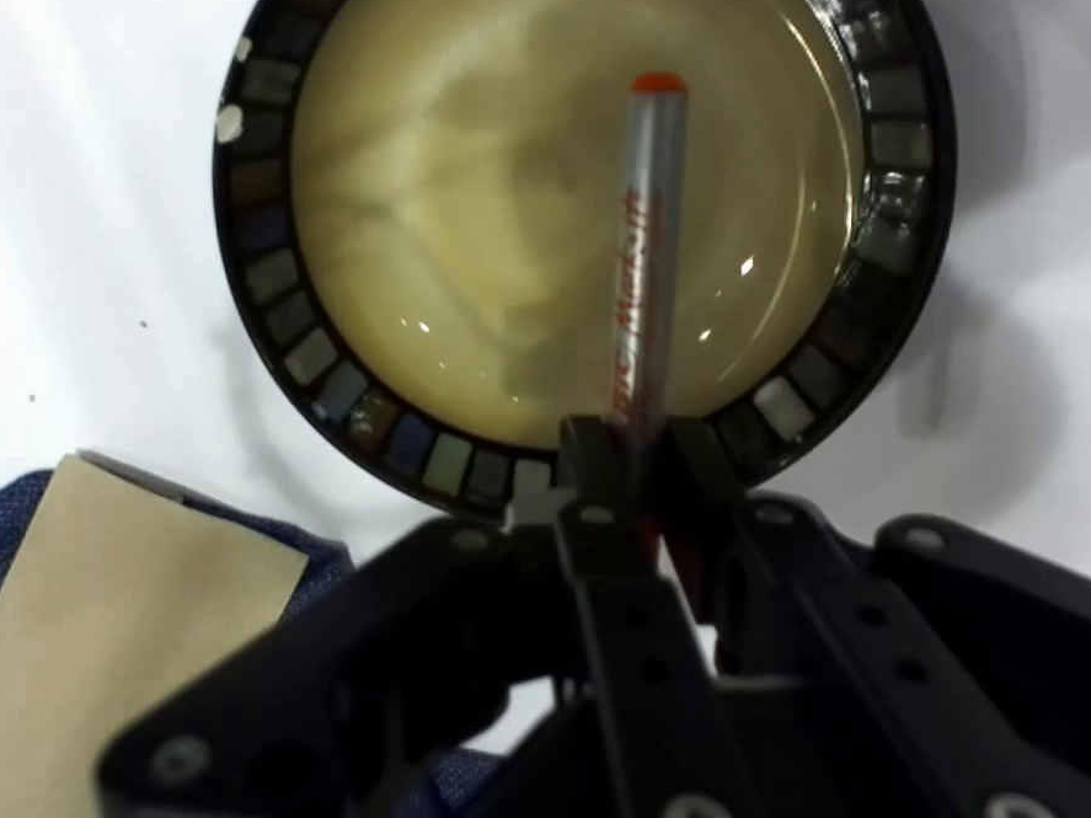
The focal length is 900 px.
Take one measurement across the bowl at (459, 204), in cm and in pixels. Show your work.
Physical size ≈ 19.8 cm
Edges: (215, 225), (948, 225)
Size in the image = 948 - 215 = 733 px
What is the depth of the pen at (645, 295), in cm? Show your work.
Physical size ≈ 6.7 cm
Edges: (634, 450), (662, 72)
Size in the image = √((662 - 634)² + (450 - 72)²) = 379 px
Depth = focal length · physical size / size in the image = 900 · 6.7 / 379 = 15.9 cm
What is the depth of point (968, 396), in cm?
32.5
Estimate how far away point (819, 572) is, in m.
0.109
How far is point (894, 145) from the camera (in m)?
0.244
